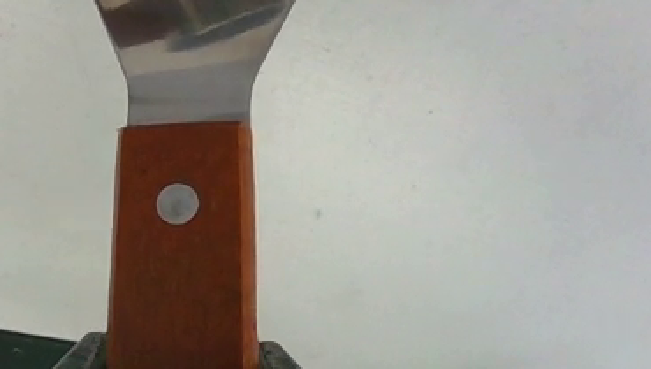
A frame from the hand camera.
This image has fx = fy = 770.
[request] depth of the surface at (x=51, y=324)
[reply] Approximately 30.7 cm
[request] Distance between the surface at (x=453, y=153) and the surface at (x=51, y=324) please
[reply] Approximately 18.2 cm
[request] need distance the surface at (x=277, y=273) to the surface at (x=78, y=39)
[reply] Approximately 14.0 cm
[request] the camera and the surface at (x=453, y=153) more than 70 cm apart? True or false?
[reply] False
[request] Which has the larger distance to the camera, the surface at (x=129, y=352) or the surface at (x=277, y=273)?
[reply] The surface at (x=277, y=273)
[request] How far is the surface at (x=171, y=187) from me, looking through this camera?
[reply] Approximately 12.1 cm
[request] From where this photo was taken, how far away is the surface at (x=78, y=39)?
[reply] Approximately 24.2 cm
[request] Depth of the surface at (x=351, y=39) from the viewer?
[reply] Approximately 28.1 cm
